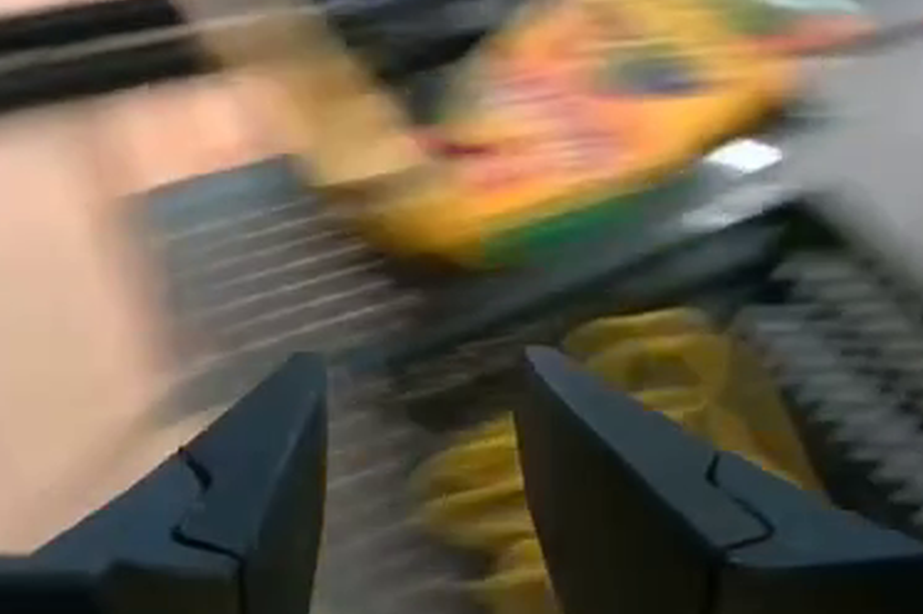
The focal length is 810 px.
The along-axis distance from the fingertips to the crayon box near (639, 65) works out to 0.166 m.
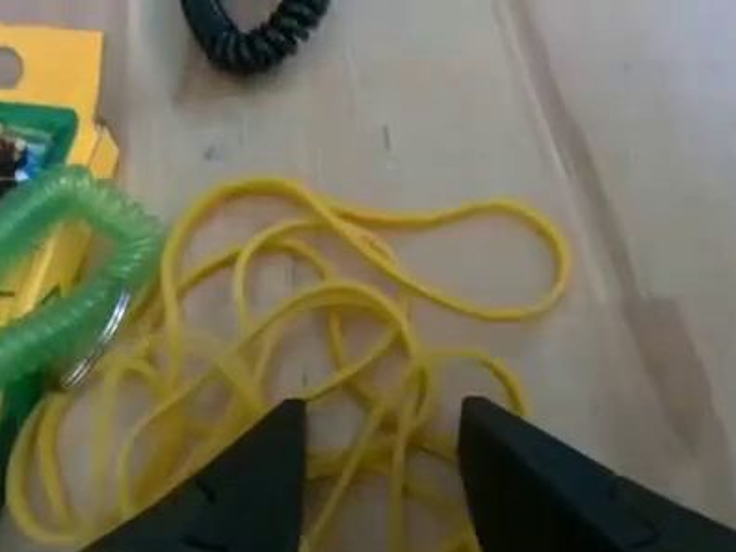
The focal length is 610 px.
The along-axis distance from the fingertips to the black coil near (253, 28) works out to 0.059 m.
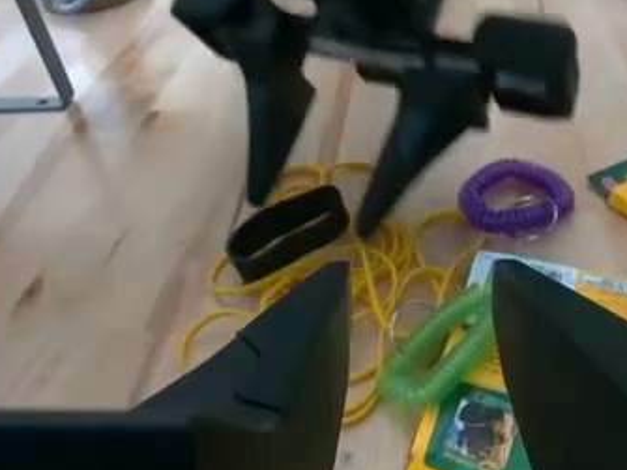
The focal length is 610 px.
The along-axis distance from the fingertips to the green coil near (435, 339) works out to 0.092 m.
